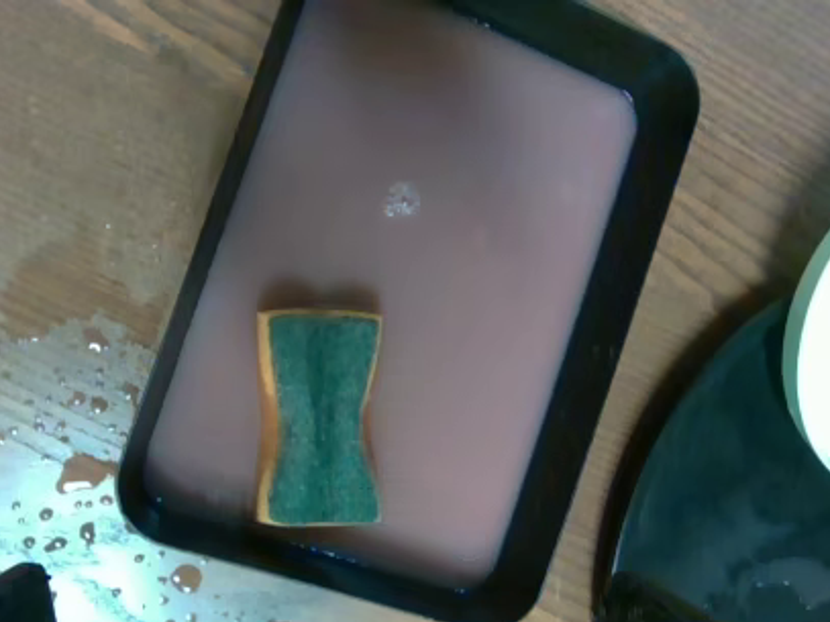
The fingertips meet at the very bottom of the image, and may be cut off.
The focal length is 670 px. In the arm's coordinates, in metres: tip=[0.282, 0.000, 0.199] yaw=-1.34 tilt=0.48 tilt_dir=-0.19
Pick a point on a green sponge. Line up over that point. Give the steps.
Green sponge: pixel (319, 345)
Spot straight below the gripper: (229, 433)
Gap right in the picture ≈ 0.035 m
Gap up in the picture ≈ 0.040 m
Picture right, in the arm's axes = (cos(yaw), sin(yaw)) = (cos(-1.34), sin(-1.34)) = (0.229, -0.973)
Picture up, in the arm's axes = (-sin(yaw), cos(yaw)) = (0.973, 0.229)
Move = gap right × picture right + gap up × picture up = 0.035 × (0.229, -0.973) + 0.040 × (0.973, 0.229) = (0.047, -0.025) m
Target = tip + move = (0.282, 0.000) + (0.047, -0.025) = (0.329, -0.025) m
Distance to move = √(0.047² + (-0.025)²) = 0.053 m
Lined up before the move (within 0.02 m)? 0.053 ≥ 0.02, so no
